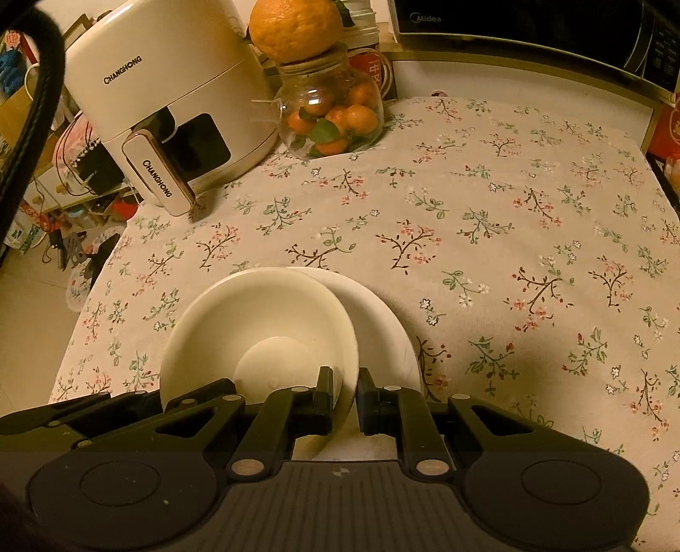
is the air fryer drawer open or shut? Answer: The air fryer drawer is shut.
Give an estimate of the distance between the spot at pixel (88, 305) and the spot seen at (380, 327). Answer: About 40.6 centimeters
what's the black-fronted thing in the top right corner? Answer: It's a Midea microwave.
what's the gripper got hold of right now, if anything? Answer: It has the rim of a cream-colored bowl between its jaws.
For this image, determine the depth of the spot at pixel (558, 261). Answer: About 22.7 centimeters
